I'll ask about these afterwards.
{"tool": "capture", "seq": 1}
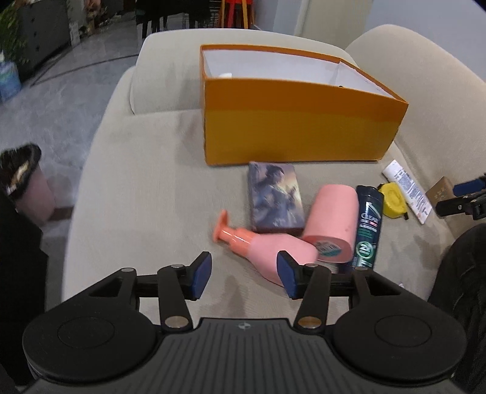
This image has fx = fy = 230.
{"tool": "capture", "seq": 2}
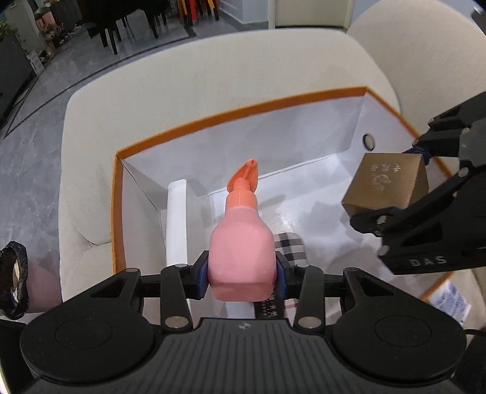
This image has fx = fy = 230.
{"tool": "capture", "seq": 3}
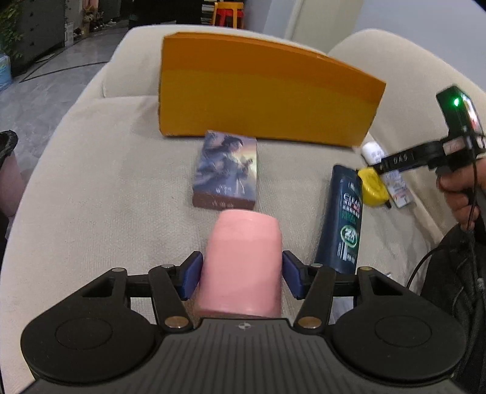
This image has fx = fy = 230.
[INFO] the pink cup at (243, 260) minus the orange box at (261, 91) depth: -3.9 in
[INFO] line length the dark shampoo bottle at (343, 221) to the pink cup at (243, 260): 4.3 in
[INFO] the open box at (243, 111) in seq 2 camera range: 8.0 in
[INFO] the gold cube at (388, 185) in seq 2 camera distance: 5.4 in
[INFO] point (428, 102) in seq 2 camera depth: 10.4 in
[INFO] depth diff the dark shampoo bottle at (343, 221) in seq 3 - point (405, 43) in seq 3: -7.1 in
